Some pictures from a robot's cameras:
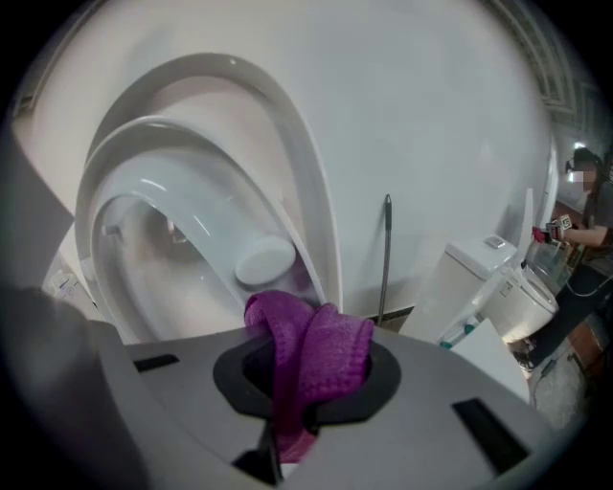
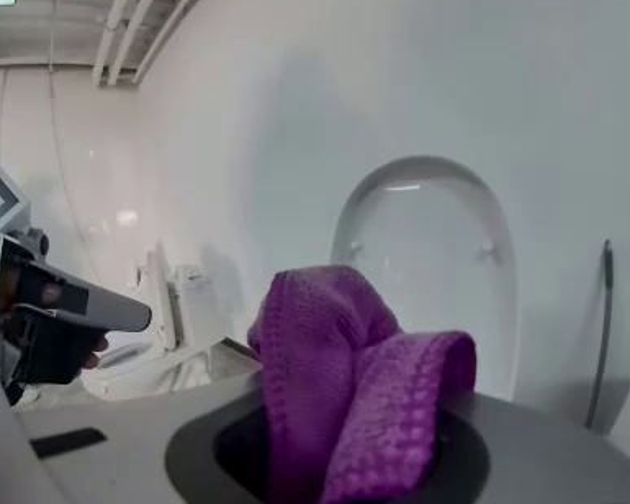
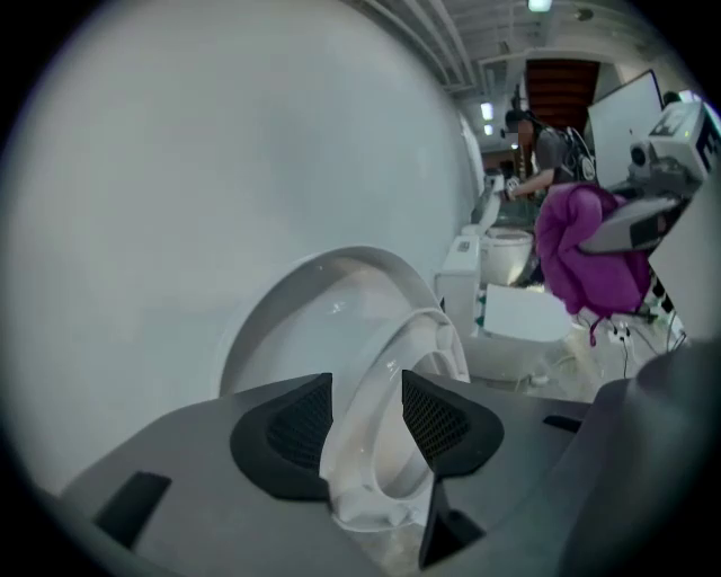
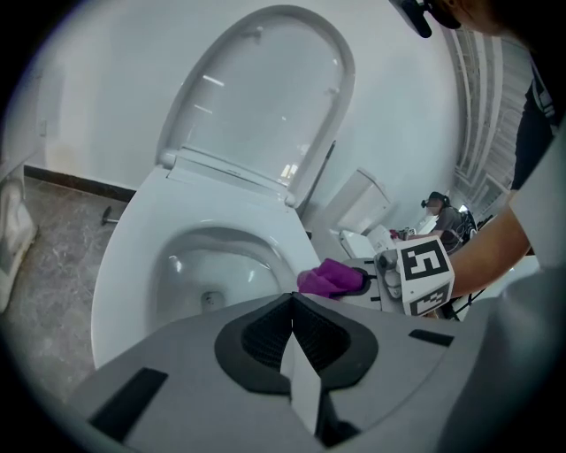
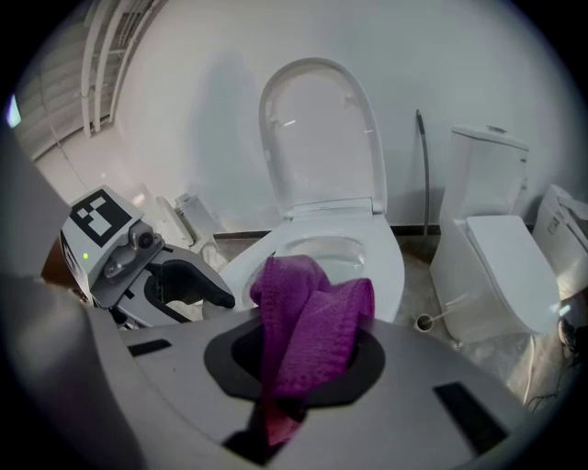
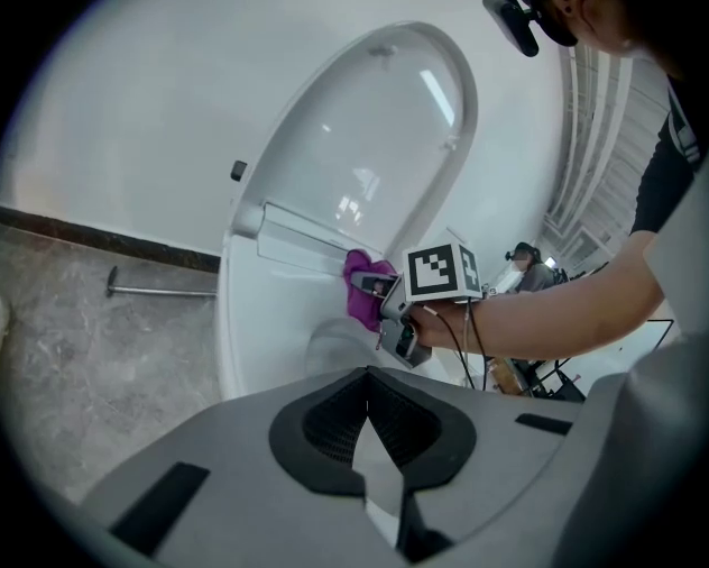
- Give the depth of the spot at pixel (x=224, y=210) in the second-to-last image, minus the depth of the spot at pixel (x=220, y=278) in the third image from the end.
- 97.7 centimeters
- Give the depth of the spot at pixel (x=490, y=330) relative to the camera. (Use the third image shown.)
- approx. 65.0 centimeters
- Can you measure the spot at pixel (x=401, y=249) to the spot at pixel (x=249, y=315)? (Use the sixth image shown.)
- approx. 41.5 centimeters
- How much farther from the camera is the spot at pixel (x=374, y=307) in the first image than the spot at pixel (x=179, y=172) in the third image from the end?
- 53.0 centimeters
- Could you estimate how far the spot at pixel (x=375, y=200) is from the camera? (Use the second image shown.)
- approx. 50.9 centimeters
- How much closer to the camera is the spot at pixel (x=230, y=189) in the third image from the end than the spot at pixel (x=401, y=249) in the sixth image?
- 17.0 centimeters
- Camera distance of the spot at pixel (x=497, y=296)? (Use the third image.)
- approx. 79.0 centimeters
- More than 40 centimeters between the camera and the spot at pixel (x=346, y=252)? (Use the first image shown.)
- yes
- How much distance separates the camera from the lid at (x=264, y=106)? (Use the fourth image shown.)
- approx. 26.7 centimeters
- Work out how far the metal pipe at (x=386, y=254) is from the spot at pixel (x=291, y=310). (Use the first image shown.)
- approx. 54.6 centimeters
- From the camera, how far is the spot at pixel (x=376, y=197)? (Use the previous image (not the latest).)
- approx. 45.2 centimeters
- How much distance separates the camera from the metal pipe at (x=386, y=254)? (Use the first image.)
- approx. 53.4 centimeters
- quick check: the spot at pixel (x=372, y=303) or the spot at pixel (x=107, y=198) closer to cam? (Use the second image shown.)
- the spot at pixel (x=372, y=303)
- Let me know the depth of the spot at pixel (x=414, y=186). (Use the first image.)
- approx. 44.7 centimeters
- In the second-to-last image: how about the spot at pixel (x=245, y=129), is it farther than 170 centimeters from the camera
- no
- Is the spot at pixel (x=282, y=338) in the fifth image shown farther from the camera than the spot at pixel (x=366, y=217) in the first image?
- no
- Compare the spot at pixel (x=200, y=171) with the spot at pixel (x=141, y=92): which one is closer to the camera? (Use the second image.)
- the spot at pixel (x=200, y=171)
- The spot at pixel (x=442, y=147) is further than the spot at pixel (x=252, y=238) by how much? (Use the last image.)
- approx. 9.6 centimeters
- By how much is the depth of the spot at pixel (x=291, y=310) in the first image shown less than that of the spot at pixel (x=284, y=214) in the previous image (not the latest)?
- 49.4 centimeters
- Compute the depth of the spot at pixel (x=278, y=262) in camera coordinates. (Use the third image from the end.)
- approx. 32.7 centimeters
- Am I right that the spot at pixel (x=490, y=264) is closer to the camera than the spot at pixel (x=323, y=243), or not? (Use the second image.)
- yes
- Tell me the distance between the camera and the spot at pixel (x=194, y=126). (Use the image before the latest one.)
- approx. 77.6 centimeters
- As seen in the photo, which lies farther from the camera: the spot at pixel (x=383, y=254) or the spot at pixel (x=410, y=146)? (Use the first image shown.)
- the spot at pixel (x=383, y=254)
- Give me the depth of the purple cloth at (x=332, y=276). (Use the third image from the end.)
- approx. 18.9 centimeters
